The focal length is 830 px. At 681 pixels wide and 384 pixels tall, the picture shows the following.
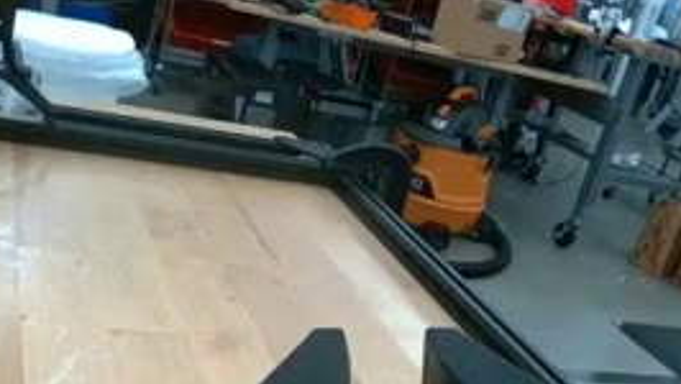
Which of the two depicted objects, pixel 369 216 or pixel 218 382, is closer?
pixel 218 382

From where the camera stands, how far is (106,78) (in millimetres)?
2291

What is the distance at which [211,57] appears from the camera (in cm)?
343.2

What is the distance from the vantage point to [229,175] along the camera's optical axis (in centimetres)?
78.0

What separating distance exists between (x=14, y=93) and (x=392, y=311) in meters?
0.402

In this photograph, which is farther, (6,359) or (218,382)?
(218,382)

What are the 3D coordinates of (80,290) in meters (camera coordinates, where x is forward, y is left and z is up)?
(0.490, 0.156, -0.059)

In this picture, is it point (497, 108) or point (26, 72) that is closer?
point (26, 72)

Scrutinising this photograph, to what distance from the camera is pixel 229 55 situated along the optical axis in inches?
133.84

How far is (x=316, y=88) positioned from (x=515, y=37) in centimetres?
86.7

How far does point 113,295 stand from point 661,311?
10.710 feet

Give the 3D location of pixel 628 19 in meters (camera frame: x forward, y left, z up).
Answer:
(3.651, -1.229, 0.739)

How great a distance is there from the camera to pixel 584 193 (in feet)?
12.985

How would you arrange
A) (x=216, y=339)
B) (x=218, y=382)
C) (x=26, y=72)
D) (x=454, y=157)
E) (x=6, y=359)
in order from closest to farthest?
(x=6, y=359), (x=218, y=382), (x=216, y=339), (x=26, y=72), (x=454, y=157)

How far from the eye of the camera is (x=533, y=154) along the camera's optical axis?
4723mm

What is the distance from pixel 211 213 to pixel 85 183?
0.338 feet

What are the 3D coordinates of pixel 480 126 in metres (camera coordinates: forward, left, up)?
(3.551, -0.581, 0.272)

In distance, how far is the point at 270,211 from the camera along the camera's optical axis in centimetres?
71.9

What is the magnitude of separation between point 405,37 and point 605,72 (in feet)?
3.213

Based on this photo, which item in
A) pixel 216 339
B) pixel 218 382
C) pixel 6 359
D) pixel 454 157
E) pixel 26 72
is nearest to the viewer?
pixel 6 359

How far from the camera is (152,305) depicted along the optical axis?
1.633 feet

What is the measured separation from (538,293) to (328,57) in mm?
1278

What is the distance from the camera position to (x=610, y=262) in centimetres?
381.0
